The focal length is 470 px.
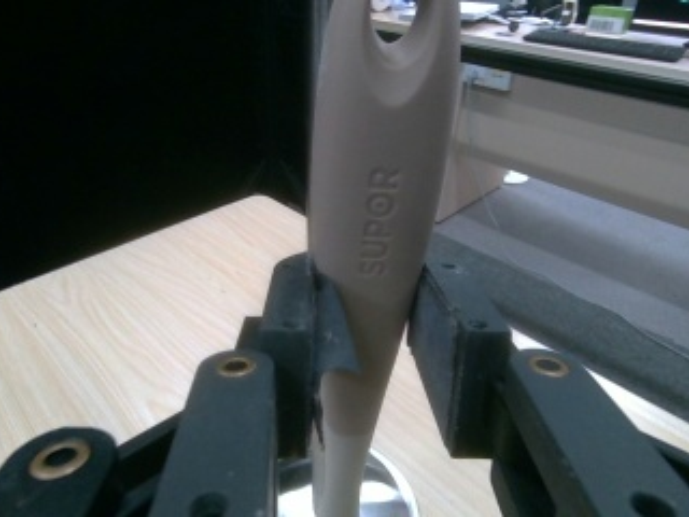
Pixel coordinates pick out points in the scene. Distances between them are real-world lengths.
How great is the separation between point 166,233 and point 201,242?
57 mm

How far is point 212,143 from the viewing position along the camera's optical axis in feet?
3.899

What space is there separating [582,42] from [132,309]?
1.474 meters

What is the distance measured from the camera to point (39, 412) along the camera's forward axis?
41.9cm

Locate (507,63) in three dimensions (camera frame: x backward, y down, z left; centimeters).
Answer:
(-106.0, -43.5, -36.1)

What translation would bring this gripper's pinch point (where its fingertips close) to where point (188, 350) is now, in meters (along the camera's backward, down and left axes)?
(-0.379, 0.090, 0.170)

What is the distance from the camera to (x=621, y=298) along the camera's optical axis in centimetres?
161.8

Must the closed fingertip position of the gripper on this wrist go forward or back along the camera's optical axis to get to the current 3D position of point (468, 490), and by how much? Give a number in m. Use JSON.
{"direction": "forward", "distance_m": 0.276}

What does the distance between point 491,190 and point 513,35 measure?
0.717 m

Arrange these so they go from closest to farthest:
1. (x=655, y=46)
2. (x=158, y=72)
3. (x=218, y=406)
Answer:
(x=218, y=406) < (x=158, y=72) < (x=655, y=46)

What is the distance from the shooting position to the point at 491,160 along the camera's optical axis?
1.668 metres

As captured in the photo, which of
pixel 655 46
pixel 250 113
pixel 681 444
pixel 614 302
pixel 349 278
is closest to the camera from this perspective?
pixel 349 278

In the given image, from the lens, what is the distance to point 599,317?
153.5cm

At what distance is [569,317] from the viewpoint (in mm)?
1527

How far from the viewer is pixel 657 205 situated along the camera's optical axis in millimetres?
1393

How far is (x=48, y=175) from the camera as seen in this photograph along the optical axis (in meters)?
0.915

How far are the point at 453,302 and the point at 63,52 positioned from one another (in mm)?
1022

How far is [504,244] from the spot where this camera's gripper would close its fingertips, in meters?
1.831

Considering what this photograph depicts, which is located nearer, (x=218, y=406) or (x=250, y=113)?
(x=218, y=406)

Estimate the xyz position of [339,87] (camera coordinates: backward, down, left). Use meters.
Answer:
(-0.077, -0.028, 0.001)

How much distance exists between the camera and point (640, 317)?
154.5cm

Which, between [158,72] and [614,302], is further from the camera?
[614,302]

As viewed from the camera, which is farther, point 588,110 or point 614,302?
point 614,302

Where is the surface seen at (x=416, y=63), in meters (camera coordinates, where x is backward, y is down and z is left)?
(-0.076, -0.031, -0.011)

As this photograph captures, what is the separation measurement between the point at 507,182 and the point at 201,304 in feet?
6.408

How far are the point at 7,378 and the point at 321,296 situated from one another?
50.0 centimetres

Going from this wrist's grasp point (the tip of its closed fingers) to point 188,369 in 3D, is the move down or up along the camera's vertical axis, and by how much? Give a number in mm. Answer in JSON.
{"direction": "down", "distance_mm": 106}
